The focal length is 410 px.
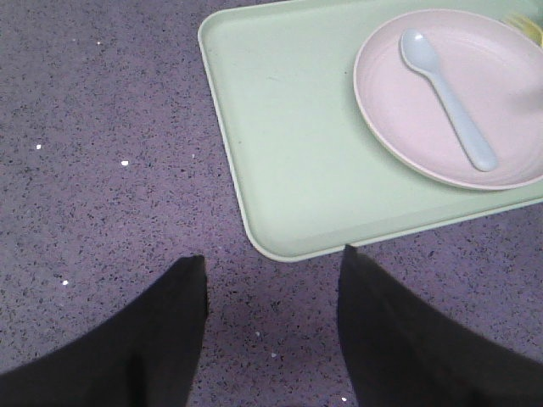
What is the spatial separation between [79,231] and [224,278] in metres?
0.119

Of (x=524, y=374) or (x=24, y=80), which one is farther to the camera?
(x=24, y=80)

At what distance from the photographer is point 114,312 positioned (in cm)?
29.9

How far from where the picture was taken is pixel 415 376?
71mm

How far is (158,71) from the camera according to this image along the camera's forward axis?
0.401 metres

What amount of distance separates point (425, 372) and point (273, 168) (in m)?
0.295

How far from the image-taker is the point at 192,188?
13.64 inches

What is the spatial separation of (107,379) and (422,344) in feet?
0.167

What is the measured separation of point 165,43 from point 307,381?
331 millimetres

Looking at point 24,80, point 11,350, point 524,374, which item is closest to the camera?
point 524,374

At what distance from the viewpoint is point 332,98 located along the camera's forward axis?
395 millimetres

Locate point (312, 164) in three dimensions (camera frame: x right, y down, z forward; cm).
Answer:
(3.5, -1.7, 36.2)

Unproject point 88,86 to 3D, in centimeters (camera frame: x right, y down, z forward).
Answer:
(-17.0, -9.1, 38.8)

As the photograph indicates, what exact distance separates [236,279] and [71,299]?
0.387 feet

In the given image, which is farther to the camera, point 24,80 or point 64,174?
point 24,80

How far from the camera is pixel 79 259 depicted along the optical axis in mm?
315

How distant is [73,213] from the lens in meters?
0.331

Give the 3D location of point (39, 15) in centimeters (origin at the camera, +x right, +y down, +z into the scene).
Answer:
(-23.5, -17.1, 42.4)

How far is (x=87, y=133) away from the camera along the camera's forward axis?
1.197ft

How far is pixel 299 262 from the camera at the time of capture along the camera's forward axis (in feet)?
1.060

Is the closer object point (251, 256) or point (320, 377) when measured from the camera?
point (320, 377)

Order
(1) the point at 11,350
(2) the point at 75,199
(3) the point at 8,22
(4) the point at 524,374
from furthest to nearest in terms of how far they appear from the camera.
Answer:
1. (3) the point at 8,22
2. (2) the point at 75,199
3. (1) the point at 11,350
4. (4) the point at 524,374

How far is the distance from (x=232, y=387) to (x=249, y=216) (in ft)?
0.399
